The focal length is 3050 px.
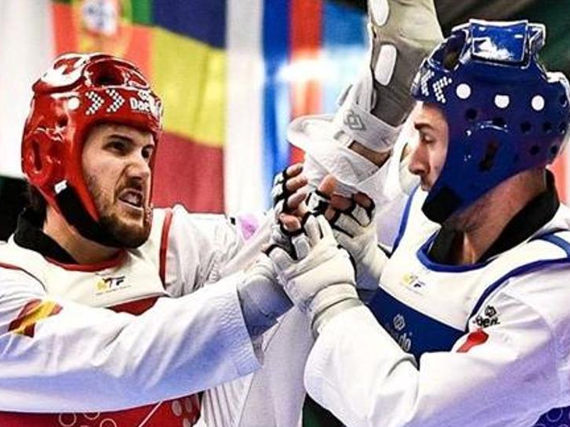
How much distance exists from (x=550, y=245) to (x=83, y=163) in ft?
3.97

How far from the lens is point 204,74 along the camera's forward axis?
15.3 meters

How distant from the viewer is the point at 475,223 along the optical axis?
682cm

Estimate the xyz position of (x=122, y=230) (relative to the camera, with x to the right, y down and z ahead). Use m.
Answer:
(-0.38, 0.04, 7.15)

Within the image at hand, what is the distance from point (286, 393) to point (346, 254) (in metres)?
0.97

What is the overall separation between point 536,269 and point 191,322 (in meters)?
0.74

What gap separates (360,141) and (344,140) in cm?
5

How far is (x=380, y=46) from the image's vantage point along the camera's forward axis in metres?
7.15

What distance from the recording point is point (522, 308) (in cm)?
636

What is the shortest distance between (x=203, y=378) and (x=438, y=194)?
26.1 inches

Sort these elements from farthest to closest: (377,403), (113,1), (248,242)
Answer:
(113,1), (248,242), (377,403)

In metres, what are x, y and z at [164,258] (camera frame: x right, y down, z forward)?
(-0.30, 0.11, 7.50)

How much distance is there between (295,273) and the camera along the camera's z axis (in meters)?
6.52

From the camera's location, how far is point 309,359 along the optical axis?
21.8ft

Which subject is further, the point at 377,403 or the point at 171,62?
the point at 171,62

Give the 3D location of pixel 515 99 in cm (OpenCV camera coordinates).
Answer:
(50, -25, 662)

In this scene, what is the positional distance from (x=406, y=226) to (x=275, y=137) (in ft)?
26.7

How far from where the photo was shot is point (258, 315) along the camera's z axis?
6.57 meters

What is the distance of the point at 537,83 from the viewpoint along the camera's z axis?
6676mm

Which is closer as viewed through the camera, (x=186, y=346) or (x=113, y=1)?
(x=186, y=346)

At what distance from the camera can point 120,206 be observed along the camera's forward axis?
23.6ft

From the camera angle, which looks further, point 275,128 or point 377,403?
point 275,128

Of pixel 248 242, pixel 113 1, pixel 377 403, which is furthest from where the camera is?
pixel 113 1
